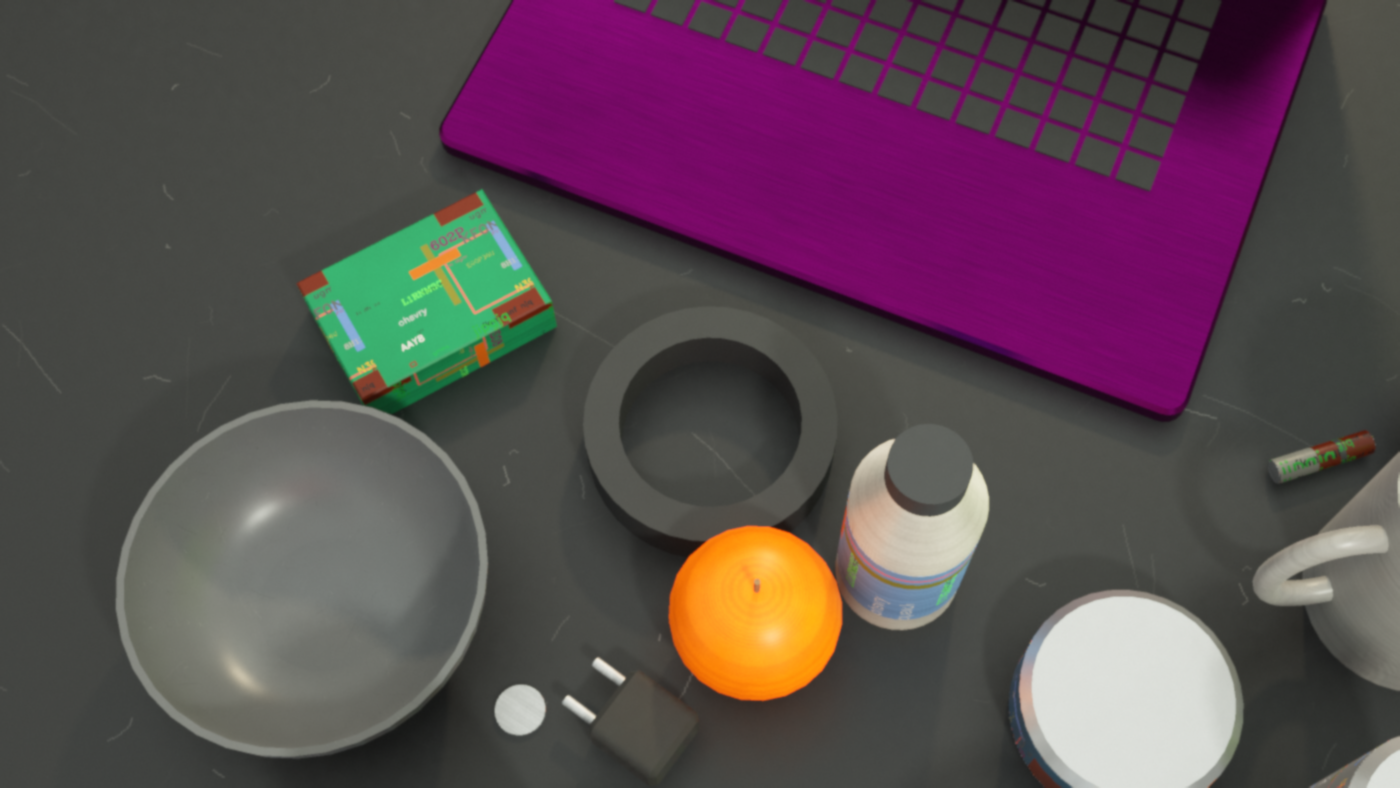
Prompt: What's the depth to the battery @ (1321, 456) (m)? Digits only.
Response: 0.711

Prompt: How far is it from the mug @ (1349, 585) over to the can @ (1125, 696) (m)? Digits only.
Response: 0.096

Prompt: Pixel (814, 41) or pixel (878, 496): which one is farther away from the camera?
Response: pixel (814, 41)

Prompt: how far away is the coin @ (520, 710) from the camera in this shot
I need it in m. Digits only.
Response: 0.681

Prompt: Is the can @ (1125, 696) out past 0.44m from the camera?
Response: Yes

